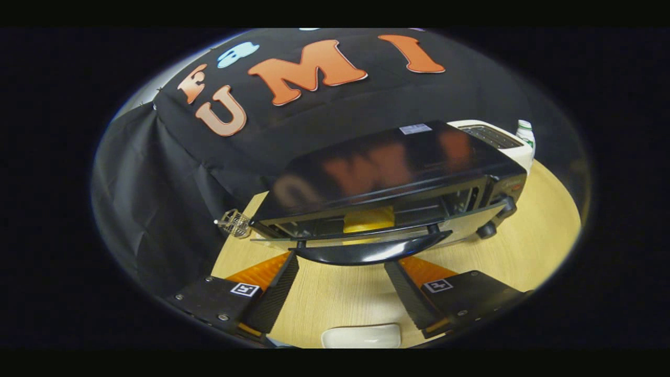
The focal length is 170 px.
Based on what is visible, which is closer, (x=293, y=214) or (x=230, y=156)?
(x=293, y=214)

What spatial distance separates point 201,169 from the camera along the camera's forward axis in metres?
0.898

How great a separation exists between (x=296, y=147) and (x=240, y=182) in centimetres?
53.9

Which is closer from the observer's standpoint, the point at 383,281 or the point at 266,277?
the point at 266,277

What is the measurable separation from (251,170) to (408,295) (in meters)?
1.068

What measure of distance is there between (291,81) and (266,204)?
2.049ft

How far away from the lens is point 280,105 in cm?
62.6

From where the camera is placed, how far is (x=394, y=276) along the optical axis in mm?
114

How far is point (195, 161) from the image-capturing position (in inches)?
33.84

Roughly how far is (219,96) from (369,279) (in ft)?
3.423

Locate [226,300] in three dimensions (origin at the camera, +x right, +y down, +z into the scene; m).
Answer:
(-0.056, 0.060, 0.054)

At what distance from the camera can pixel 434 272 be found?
0.299 feet

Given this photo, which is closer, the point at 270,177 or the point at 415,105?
the point at 415,105

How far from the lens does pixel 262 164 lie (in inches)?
35.50

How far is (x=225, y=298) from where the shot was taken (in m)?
0.056

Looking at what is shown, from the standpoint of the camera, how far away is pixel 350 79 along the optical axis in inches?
20.54

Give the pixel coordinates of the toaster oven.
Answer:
(387, 183)

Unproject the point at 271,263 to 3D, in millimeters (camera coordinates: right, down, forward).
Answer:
(-54, 62, 120)
